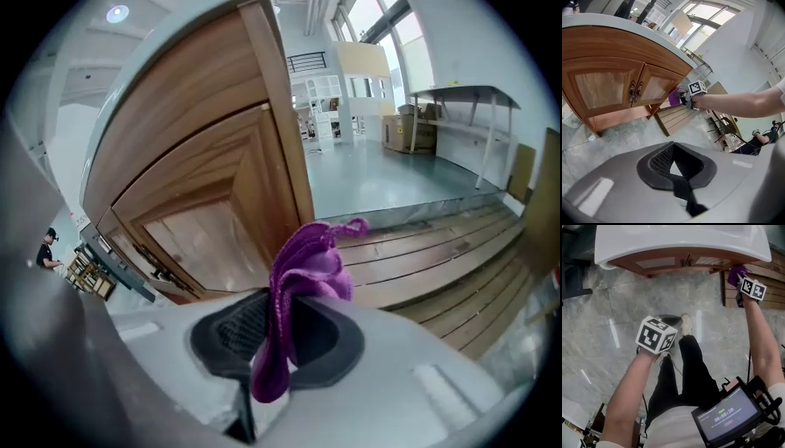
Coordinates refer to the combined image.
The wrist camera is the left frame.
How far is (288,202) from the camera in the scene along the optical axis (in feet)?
0.318

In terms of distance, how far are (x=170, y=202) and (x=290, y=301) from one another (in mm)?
147

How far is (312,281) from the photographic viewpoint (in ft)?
0.291

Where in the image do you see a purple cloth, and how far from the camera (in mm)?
(301, 280), 92 mm

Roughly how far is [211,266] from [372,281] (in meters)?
0.514

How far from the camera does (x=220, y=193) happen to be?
102 mm

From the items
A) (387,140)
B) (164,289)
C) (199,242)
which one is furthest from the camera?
(387,140)

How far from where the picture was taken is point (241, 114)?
0.064m

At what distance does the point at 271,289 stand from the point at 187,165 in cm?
11.7

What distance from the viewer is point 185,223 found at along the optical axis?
131 millimetres

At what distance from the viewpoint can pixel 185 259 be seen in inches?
7.20

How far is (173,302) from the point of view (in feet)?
1.405

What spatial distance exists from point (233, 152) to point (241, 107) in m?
0.029

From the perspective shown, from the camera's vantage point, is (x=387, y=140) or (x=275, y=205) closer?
(x=275, y=205)

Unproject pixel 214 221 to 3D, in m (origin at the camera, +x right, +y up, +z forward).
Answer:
(-0.065, 0.001, 0.124)

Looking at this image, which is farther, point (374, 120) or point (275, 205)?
point (374, 120)

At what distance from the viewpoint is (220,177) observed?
9.0cm

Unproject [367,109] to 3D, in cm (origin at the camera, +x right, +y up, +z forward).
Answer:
(174.5, 223.8, 188.0)
